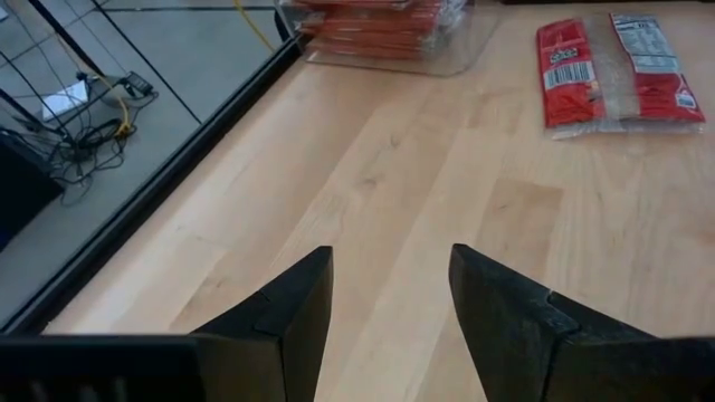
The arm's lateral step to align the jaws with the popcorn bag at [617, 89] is 198 millimetres right.
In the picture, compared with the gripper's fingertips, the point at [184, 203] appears higher.
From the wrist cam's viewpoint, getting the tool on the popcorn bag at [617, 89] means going up.
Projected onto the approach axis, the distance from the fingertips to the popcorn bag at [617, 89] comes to 210 millimetres.
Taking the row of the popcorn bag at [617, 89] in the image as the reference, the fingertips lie below it.
